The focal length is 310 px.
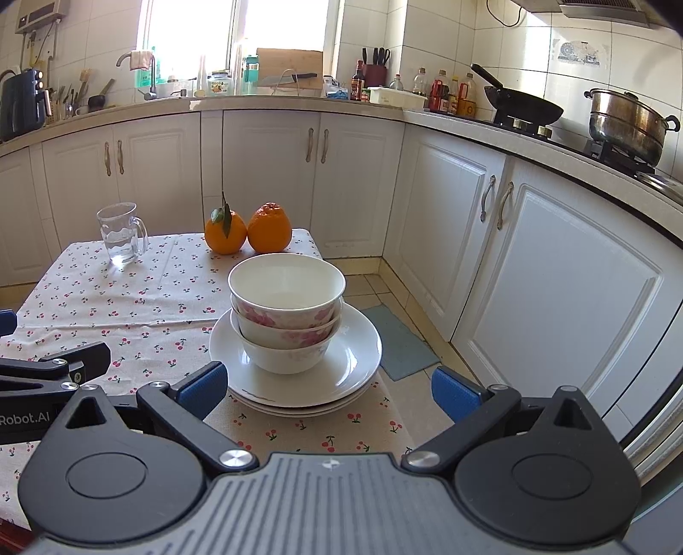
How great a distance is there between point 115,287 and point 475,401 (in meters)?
0.524

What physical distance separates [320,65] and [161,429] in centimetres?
176.1

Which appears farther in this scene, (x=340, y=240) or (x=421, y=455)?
(x=340, y=240)

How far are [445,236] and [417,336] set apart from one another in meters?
0.430

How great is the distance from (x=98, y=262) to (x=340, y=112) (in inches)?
40.26

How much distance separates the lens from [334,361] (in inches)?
13.18

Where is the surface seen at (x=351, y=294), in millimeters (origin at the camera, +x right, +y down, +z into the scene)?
(93, 4, 1452)

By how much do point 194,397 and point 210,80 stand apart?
164.2cm

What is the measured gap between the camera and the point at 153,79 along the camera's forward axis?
42.81 inches

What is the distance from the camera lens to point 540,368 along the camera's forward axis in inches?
26.76

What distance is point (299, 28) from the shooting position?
1.285 m

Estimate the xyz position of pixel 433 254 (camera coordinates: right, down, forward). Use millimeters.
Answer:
(380, -143, 1130)

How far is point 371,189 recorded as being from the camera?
52.91 inches

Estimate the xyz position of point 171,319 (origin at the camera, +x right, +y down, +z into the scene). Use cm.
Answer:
(-21.6, 3.5, 39.4)

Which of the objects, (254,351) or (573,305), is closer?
(254,351)

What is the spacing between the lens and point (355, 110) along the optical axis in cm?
109.2

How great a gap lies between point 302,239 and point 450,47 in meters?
1.490

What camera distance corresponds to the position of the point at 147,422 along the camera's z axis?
7.2 centimetres

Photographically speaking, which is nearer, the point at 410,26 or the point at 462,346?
the point at 462,346

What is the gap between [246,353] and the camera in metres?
0.301

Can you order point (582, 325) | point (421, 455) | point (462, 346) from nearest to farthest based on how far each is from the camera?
1. point (421, 455)
2. point (582, 325)
3. point (462, 346)

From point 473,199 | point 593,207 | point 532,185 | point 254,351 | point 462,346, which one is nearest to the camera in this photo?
point 254,351

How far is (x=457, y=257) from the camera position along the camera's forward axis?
991mm
